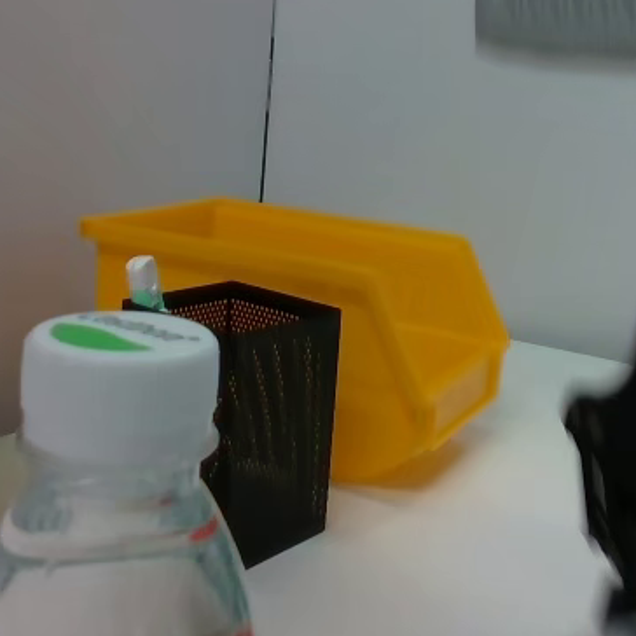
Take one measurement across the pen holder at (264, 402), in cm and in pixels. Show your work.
Physical size ≈ 12.3 cm
Edge pixels: (248, 285), (302, 540)
Apparent size = √((302 - 248)² + (540 - 285)²) = 261 px
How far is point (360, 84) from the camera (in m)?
0.921
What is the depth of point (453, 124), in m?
0.901
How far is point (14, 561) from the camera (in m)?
0.177
